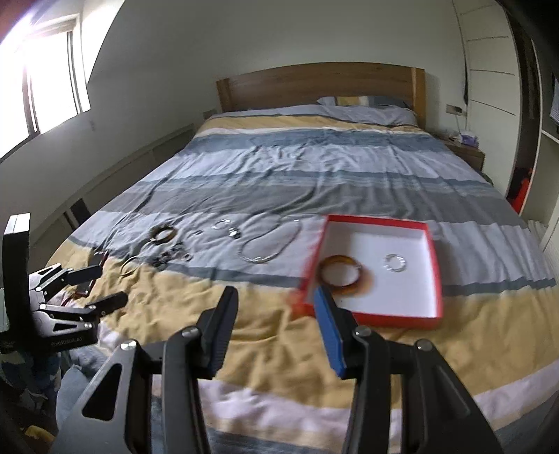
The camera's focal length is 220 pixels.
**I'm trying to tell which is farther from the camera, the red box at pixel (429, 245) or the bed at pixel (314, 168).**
Ranking the red box at pixel (429, 245) and the bed at pixel (314, 168) by depth, the farther comes out as the bed.

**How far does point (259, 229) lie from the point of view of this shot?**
In this image, the depth of point (259, 229) is roughly 473 mm.

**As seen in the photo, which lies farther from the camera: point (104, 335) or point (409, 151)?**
For point (104, 335) versus point (409, 151), the deeper object is point (409, 151).

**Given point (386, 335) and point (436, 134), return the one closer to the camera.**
Weighing point (386, 335) against point (436, 134) for camera distance, the nearer is point (386, 335).

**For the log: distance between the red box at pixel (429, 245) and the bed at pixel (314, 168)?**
The Euclidean distance from the red box at pixel (429, 245) to the bed at pixel (314, 168) measures 487 mm.

